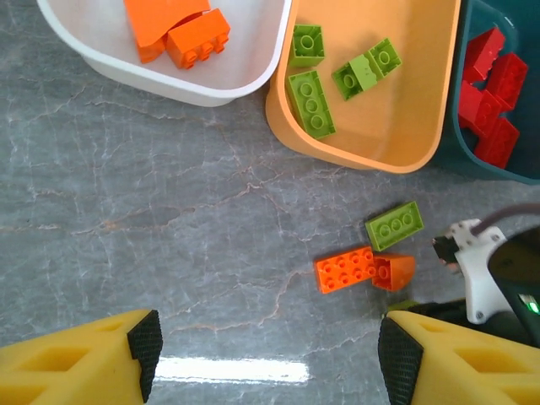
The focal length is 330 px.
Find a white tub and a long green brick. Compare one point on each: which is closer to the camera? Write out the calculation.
White tub: pixel (170, 84), depth ≈ 22.3 cm
Long green brick: pixel (396, 224), depth ≈ 35.2 cm
Compare the depths: 22.3 < 35.2
Answer: white tub
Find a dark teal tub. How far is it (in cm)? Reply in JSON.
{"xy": [531, 152], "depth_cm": 38.3}
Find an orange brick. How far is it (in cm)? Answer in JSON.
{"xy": [345, 270], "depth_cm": 32.7}
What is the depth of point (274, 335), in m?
0.311
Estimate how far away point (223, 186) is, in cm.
29.9
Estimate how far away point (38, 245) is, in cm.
25.0
